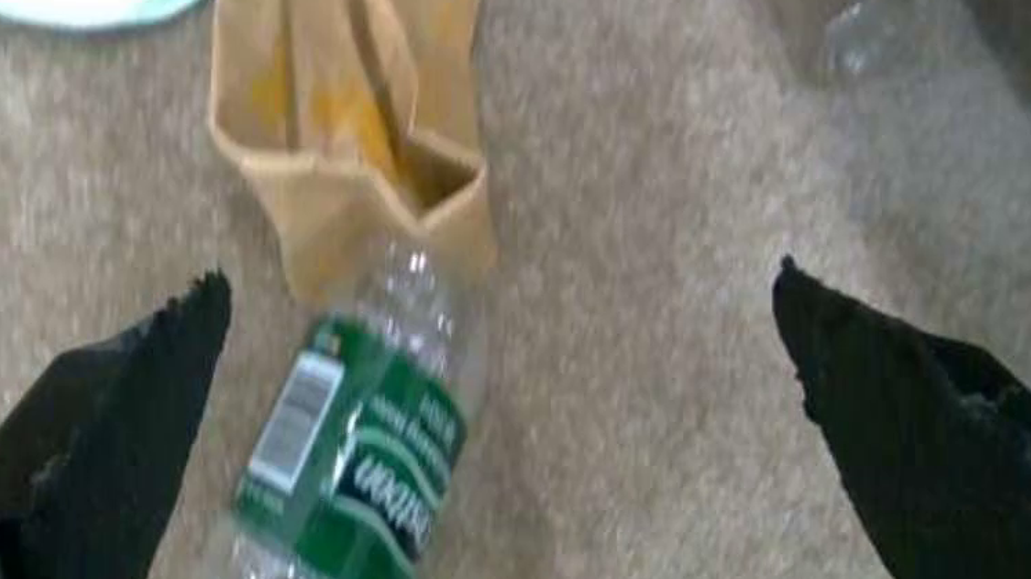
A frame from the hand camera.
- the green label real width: 2.2 inches
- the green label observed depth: 7.8 inches
